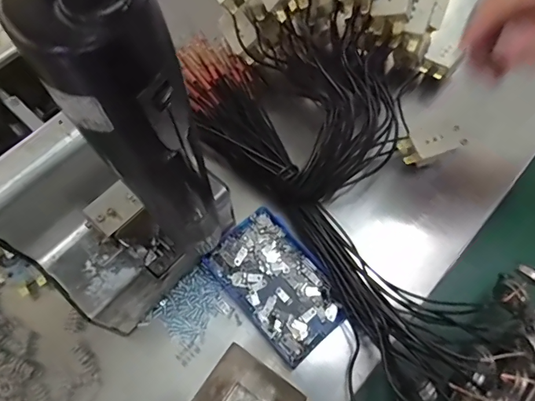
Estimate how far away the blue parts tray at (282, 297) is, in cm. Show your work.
Endpoints: (232, 229), (324, 338)
Real span ≈ 11.6 cm
Span in pixels = sqrt((324 - 232)^2 + (338 - 229)^2) = 143 px
Focal length ≈ 430 px
Distance = focal length * real span / span in pixels = 430 * 11.6 / 143 = 34.9 cm
